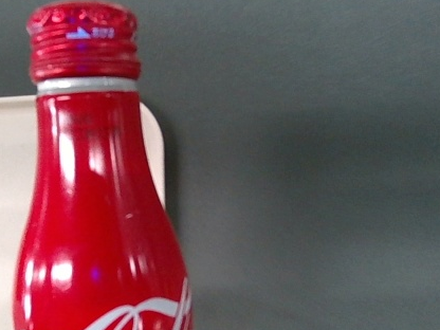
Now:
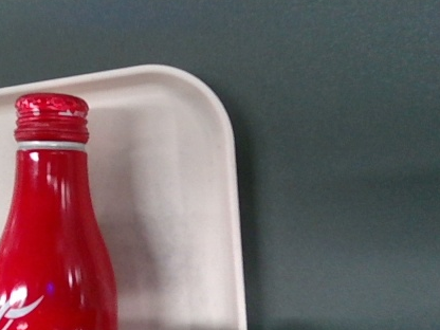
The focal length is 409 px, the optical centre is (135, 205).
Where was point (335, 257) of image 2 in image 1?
[232, 231]
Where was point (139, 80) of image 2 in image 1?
hidden
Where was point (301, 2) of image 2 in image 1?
[219, 51]
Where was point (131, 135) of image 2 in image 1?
hidden
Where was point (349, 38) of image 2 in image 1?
[249, 80]
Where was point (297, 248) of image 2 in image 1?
[207, 224]
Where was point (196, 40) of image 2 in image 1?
[145, 72]
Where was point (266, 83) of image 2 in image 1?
[192, 106]
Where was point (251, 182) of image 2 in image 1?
[178, 176]
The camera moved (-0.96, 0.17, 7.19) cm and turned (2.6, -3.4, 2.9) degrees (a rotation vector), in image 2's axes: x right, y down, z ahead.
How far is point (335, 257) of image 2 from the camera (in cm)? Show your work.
Match in image 1: (232, 231)
Lens distortion: small
Without the rotation = (232, 231) rotated by (-2.6, 3.4, -2.9) degrees = (260, 245)
Disparity in x = 260 - 335 = -75 px
Pixels from centre = 260 - 135 = 125 px
Depth = (focal length × move right - pixels from centre × move ahead) / disparity = (409 × (-0.96) - 125 × 7.19) / (-75) = (-392.64 - 898.75) / (-75) = -1291.39 / (-75) = 17.2 cm
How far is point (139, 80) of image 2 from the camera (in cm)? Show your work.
Match in image 1: hidden, so can't triangulate
Estimated depth ≈ 18.1 cm
